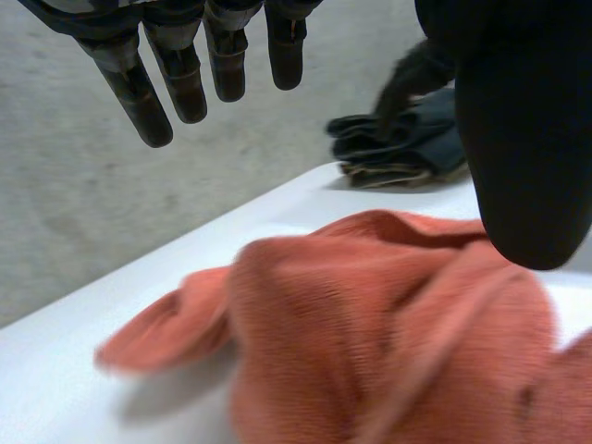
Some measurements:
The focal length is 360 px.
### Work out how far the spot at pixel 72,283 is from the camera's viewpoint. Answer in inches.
About 23.1 inches from the camera.

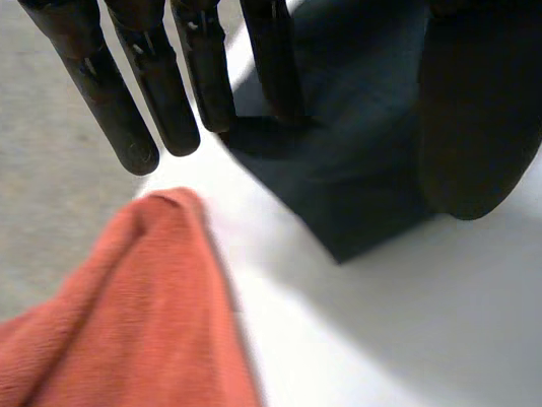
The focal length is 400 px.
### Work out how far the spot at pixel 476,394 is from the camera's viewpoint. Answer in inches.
About 4.5 inches from the camera.

